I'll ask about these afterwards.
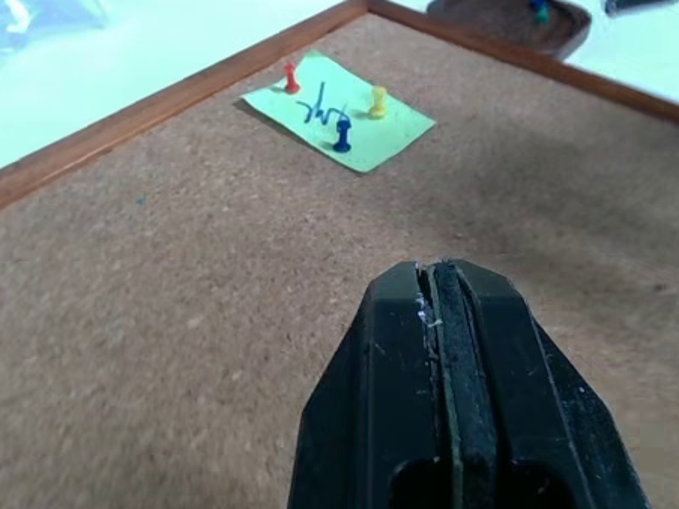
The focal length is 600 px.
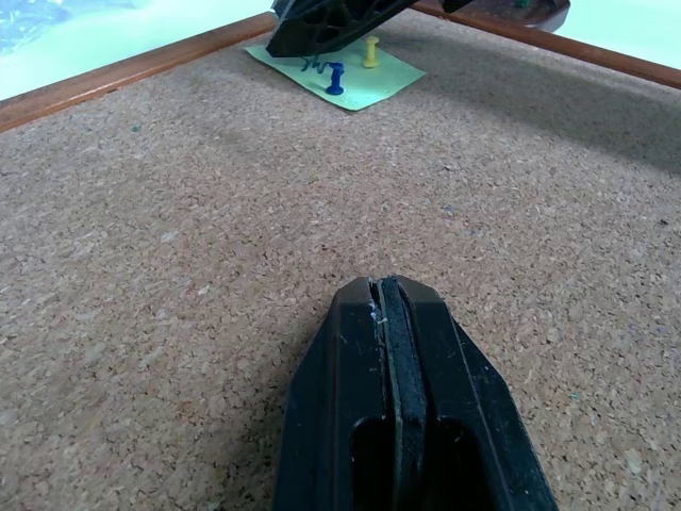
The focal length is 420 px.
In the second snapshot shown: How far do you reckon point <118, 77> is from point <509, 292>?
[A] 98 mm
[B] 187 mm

[B] 187 mm

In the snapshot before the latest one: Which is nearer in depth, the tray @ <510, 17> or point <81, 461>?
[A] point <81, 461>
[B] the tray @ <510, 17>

[A] point <81, 461>

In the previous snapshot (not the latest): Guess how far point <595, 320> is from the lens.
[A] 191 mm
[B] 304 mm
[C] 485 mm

[A] 191 mm

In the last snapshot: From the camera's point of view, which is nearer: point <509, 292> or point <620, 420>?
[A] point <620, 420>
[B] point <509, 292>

[A] point <620, 420>

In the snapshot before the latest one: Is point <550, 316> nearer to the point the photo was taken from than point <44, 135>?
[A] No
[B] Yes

[B] Yes

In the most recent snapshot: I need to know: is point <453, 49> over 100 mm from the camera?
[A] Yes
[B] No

[A] Yes

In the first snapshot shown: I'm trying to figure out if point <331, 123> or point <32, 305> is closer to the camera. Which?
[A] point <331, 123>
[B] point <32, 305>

[B] point <32, 305>

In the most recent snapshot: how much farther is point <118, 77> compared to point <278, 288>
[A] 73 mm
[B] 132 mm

[A] 73 mm

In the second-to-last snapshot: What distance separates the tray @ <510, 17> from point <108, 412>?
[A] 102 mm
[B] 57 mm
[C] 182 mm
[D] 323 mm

[D] 323 mm

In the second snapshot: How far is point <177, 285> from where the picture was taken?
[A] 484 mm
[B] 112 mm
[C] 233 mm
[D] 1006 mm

[B] 112 mm

